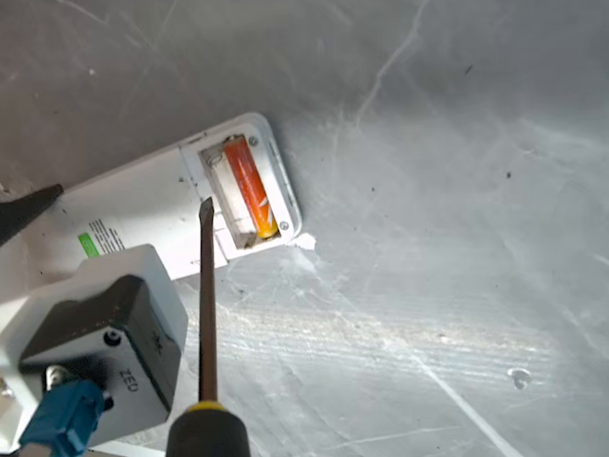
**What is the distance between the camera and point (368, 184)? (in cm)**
20.8 centimetres.

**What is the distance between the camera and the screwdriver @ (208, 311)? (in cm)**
13.3 centimetres.

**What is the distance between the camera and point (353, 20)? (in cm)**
19.5 centimetres.

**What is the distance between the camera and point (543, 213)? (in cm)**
20.1 centimetres.

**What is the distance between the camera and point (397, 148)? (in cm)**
20.3 centimetres.

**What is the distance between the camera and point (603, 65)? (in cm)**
18.8 centimetres.

